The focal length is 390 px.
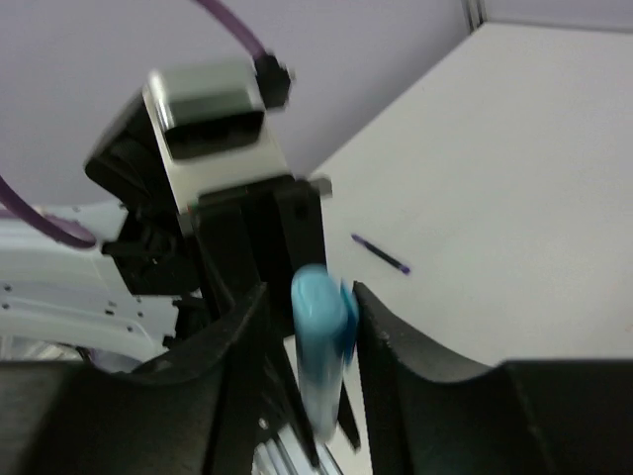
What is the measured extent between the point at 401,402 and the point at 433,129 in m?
0.65

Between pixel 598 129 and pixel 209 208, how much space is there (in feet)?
1.78

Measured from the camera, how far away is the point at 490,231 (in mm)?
484

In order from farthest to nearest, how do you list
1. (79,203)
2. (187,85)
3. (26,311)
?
1. (79,203)
2. (26,311)
3. (187,85)

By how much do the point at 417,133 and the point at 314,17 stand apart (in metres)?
0.27

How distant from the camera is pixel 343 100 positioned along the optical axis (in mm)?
764

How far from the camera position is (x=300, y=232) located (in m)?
0.18

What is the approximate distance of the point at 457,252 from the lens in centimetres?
48.8

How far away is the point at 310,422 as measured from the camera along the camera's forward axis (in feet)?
0.56

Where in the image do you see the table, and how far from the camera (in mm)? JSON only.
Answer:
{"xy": [514, 198], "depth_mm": 496}

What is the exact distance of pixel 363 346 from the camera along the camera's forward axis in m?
0.11

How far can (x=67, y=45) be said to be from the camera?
0.52 m

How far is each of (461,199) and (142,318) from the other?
42.8 centimetres

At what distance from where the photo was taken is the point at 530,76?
616 millimetres

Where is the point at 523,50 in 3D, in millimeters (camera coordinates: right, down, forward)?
(362, -325, 663)

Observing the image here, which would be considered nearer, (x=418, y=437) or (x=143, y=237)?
(x=418, y=437)

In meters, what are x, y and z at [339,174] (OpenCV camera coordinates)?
(0.045, -0.115, 0.695)

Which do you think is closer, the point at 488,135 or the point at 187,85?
the point at 187,85
